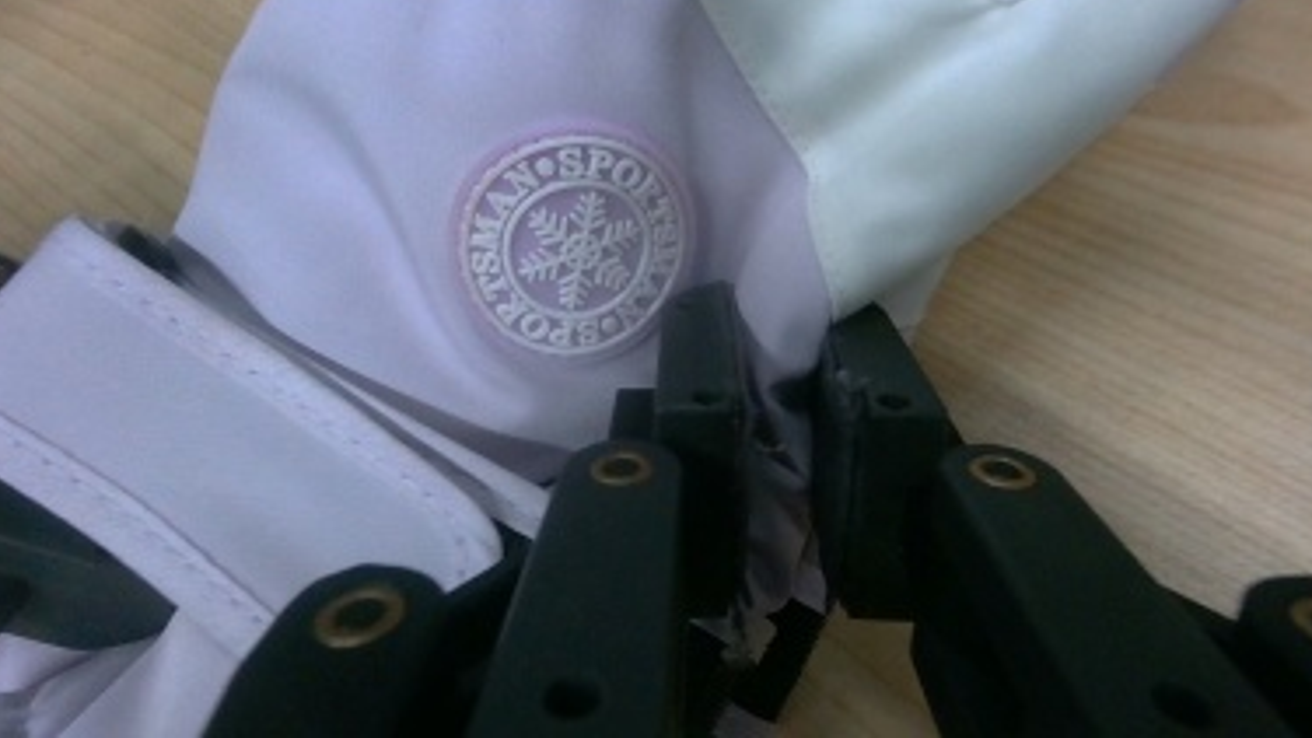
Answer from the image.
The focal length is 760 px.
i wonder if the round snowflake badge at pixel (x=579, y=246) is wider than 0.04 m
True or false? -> false
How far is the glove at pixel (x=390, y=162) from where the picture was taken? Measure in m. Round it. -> Roughly 0.09 m.
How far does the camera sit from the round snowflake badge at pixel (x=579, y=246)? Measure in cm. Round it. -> The camera is 9 cm from the round snowflake badge at pixel (x=579, y=246).
